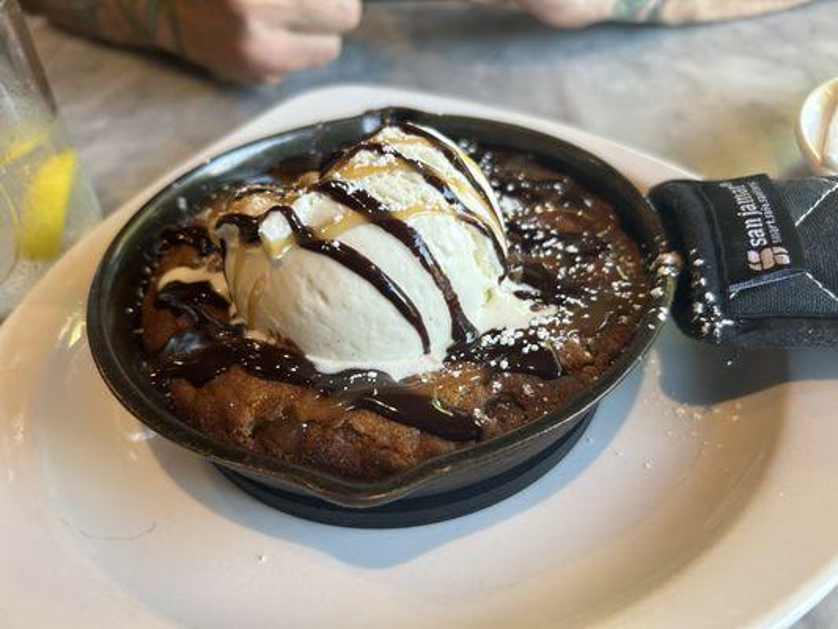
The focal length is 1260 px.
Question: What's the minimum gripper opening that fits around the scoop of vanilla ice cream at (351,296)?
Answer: 7.7 cm.

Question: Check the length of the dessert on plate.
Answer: 14.0 cm.

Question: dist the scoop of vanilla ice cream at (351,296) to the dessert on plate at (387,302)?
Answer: 1.0 cm.

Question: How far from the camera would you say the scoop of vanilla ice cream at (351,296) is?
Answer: 34.0 cm.

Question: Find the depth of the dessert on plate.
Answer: 34.2 cm.

